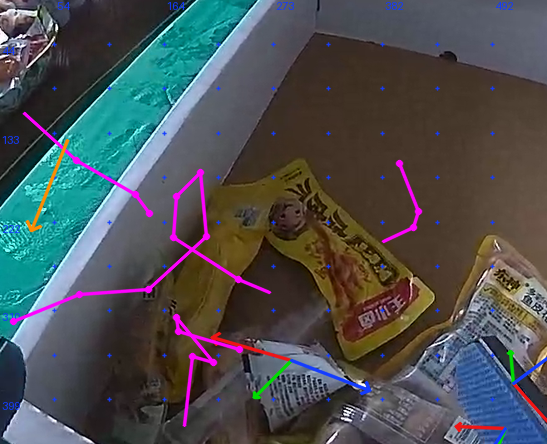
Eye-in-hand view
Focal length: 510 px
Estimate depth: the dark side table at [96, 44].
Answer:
67.7 cm
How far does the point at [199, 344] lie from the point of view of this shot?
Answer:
29.9 cm
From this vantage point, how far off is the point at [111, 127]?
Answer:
45.6 cm
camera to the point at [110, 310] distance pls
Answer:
28.3 cm
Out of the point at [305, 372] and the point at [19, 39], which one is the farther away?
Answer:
The point at [19, 39]
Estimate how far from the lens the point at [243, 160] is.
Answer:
40.9 cm
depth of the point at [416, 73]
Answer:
47.0 cm
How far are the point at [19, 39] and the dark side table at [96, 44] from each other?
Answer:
13.3 cm
